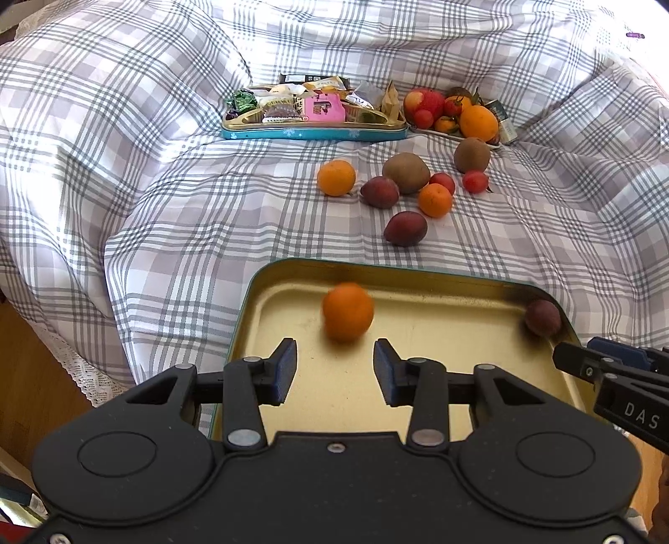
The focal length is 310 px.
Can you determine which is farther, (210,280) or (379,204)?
(379,204)

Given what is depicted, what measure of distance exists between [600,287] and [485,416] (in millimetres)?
380

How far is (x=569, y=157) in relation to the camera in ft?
1.34

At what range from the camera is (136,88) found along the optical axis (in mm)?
301

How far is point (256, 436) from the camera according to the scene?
6.1 cm

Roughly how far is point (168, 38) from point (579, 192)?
0.75m

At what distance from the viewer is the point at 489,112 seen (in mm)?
444

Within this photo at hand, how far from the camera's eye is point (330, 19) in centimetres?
43.6

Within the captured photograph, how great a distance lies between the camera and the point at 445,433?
2.38 inches

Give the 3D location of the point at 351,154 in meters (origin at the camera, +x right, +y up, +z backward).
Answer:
(0.020, 0.165, -0.413)

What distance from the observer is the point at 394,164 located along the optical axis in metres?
0.35

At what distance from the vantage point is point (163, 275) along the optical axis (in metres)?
0.27

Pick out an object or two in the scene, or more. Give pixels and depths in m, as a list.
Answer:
- dark plum (542,317): 0.263 m
- blurred mandarin (348,312): 0.233 m
- gold tin tray (461,349): 0.260 m
- white plate (446,135): 0.483 m

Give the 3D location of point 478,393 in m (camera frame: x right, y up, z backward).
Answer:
(0.043, -0.037, -0.083)

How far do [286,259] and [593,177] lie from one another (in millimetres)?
502

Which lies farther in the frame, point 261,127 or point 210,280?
point 261,127

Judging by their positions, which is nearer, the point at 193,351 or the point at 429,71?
the point at 193,351

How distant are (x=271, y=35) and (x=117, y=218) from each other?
0.45 m
